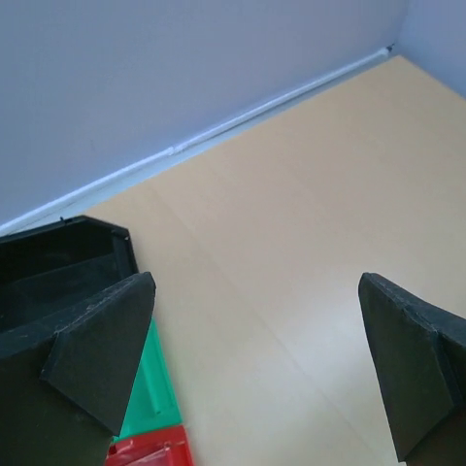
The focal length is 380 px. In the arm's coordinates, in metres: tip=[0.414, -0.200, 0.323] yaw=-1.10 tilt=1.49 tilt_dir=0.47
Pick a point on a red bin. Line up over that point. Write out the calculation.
Red bin: at (151, 451)
Going straight down, the gripper lands at: (243, 416)
Gap right in the image ≈ -0.084 m
Gap up in the image ≈ -0.038 m
Image right, in the arm's axes = (cos(yaw), sin(yaw)) = (cos(-1.10), sin(-1.10)) = (0.454, -0.891)
Image up, in the arm's axes = (-sin(yaw), cos(yaw)) = (0.891, 0.454)
Move = gap right × image right + gap up × image up = -0.084 × (0.454, -0.891) + (-0.038) × (0.891, 0.454) = (-0.072, 0.058) m
New position = tip + move = (0.414, -0.200) + (-0.072, 0.058) = (0.342, -0.142) m
Distance to move = √((-0.072)² + 0.058²) = 0.092 m
Lined up before the move (within 0.02 m)? 0.092 ≥ 0.02, so no
